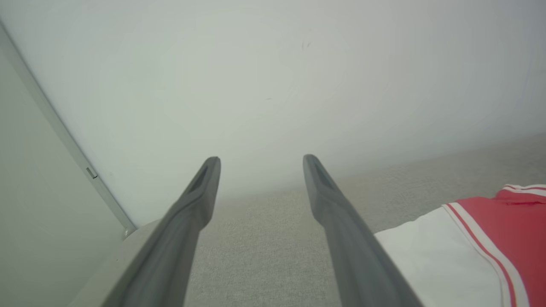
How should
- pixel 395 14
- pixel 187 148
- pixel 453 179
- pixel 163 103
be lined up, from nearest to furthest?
pixel 453 179 → pixel 395 14 → pixel 163 103 → pixel 187 148

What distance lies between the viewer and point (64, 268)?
46.7cm

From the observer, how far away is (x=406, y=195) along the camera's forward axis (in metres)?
0.308

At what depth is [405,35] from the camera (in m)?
0.438

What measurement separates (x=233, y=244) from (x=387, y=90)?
46.5cm

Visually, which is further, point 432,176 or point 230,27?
point 230,27

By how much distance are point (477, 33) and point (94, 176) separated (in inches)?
41.02

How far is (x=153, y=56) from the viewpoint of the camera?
1.556 ft

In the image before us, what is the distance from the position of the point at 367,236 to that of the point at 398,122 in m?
0.541

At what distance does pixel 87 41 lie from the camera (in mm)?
462

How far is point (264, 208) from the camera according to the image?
385 mm

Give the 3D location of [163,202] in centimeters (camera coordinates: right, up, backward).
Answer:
(-33.9, -17.4, -64.8)

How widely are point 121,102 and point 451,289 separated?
68.8 cm

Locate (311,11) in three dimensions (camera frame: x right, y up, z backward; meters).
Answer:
(0.083, 0.282, -0.431)

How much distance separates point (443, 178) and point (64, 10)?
0.821m

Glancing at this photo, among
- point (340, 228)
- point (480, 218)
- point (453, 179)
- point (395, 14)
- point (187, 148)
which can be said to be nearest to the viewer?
point (340, 228)

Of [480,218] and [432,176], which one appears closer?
[480,218]

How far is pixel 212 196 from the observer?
3.59 inches

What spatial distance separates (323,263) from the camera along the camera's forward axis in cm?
24.5

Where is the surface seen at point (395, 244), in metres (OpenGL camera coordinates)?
(0.145, -0.115, -0.239)

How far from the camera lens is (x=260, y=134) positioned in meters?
0.542

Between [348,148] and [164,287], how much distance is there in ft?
1.781

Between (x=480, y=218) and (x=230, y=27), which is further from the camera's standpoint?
(x=230, y=27)
